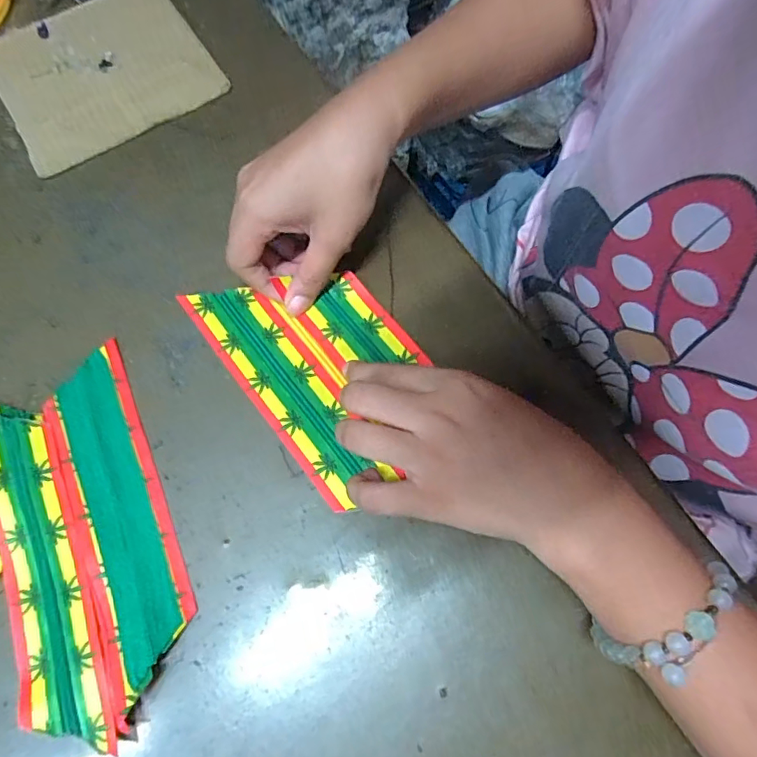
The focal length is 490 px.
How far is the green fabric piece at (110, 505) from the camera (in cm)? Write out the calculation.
Opposite edges: (107, 341), (127, 714)
Real size ≈ 20.5 cm
Apparent size = √((127 - 107)² + (714 - 341)²) = 374 px
Distance from the camera = focal length · real size / apparent size = 490 · 20.5 / 374 = 26.9 cm
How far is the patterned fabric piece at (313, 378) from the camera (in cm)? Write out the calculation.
Opposite edges: (193, 294), (354, 509)
Real size ≈ 16.5 cm
Apparent size = √((354 - 193)² + (509 - 294)²) = 269 px
Distance from the camera = focal length · real size / apparent size = 490 · 16.5 / 269 = 30.1 cm
